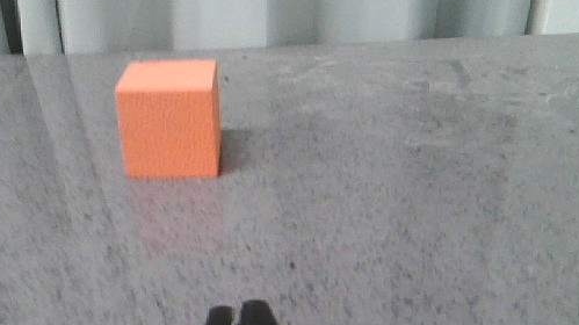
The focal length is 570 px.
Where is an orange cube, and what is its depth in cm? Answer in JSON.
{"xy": [167, 99], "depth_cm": 34.6}
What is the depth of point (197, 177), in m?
0.373
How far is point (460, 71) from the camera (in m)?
0.547
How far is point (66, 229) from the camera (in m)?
0.322
